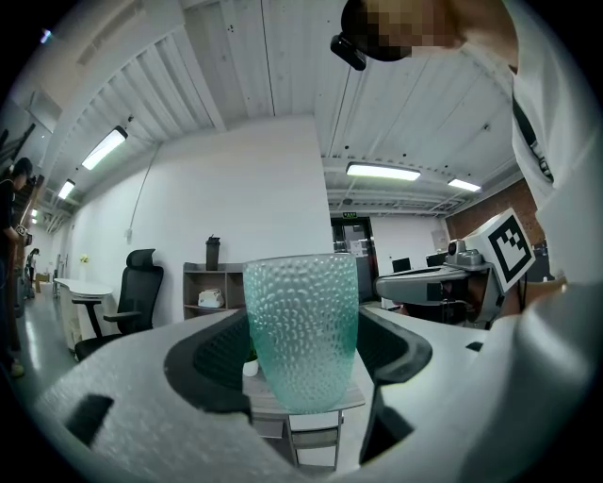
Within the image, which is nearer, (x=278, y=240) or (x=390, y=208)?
(x=278, y=240)

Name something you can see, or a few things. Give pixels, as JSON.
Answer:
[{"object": "pale green dimpled glass cup", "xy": [302, 330]}]

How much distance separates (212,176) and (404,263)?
3485 millimetres

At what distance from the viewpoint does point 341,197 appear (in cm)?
276.5

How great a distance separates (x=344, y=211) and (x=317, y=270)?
3.588 m

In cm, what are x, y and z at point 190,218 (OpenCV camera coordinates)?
(-86.3, -17.2, 93.0)

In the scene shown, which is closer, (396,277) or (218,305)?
(396,277)

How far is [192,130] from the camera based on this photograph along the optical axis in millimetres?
1181

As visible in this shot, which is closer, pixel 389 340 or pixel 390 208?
pixel 389 340

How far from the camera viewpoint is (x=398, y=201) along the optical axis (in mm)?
3184

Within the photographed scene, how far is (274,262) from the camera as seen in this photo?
0.268 ft

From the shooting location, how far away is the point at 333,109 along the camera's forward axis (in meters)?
1.232

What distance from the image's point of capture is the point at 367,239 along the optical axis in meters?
3.635

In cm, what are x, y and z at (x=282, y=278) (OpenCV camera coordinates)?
(-1.1, 2.1, 7.7)

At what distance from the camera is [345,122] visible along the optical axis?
1.379 meters

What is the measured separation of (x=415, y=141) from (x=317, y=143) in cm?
166.1

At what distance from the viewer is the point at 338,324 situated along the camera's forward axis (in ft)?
0.241

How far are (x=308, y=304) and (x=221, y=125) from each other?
1.772m
